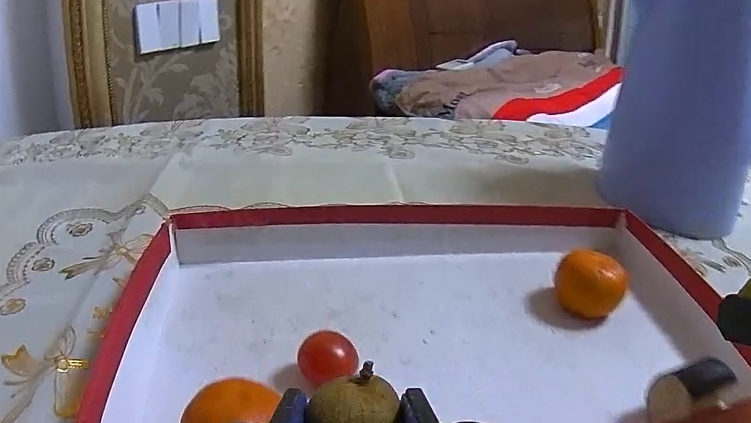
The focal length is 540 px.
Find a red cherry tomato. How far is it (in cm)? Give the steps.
Pixel: (328, 357)
Opposite edges: (298, 365), (353, 346)
Apparent size = √((353 − 298)² + (365 − 346)²) = 58 px
Physical size ≈ 2.6 cm
Distance = focal length × physical size ÷ apparent size = 540 × 2.6 ÷ 58 = 24.2 cm
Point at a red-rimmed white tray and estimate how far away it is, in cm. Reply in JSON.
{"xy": [443, 296], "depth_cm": 31.2}
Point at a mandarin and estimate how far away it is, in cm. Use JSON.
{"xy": [591, 283], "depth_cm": 28.1}
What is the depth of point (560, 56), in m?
1.67
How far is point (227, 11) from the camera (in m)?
0.94
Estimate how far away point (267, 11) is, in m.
1.06
